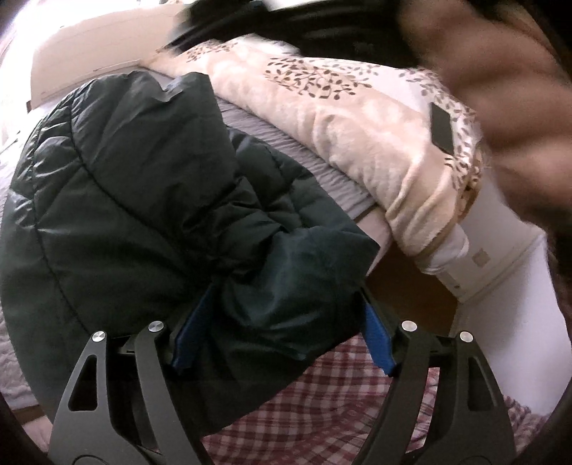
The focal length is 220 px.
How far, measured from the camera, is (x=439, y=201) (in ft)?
0.995

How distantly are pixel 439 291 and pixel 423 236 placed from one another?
807 mm

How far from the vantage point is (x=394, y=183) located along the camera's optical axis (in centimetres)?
32.8

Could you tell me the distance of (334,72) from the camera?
1.669 ft

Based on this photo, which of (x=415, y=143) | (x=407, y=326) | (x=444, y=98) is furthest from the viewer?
(x=444, y=98)

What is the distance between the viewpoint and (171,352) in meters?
0.063

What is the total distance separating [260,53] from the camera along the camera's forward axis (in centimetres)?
61.7

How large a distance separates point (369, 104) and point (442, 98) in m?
0.279

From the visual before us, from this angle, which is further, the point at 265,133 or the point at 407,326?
the point at 265,133

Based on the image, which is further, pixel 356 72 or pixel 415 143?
pixel 356 72

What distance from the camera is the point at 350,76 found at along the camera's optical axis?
0.494m

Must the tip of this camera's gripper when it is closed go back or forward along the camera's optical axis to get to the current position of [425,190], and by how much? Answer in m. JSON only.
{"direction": "forward", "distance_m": 0.182}

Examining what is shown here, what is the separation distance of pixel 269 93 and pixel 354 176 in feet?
0.977

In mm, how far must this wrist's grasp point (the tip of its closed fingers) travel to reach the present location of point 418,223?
300

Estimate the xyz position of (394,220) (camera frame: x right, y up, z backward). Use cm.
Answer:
(19.8, 1.6, -34.9)

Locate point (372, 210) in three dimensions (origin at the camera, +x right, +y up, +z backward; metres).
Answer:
(0.164, 0.034, -0.372)

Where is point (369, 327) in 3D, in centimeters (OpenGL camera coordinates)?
(4.1, -4.6, -8.9)

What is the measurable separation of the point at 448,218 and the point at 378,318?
328 millimetres

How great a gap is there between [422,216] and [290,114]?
0.331 meters

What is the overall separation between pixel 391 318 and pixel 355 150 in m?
0.342

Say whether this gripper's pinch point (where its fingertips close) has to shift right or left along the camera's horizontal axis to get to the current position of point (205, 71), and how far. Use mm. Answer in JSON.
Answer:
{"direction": "left", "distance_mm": 280}

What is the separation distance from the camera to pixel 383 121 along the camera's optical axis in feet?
1.379

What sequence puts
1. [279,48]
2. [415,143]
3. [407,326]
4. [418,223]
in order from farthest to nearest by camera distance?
1. [279,48]
2. [415,143]
3. [418,223]
4. [407,326]

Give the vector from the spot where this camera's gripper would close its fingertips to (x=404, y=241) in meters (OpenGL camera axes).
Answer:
(0.218, 0.013, -0.216)

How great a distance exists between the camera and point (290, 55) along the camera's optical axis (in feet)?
1.899

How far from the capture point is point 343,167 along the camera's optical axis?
1.262ft

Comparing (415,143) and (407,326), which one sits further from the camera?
(415,143)
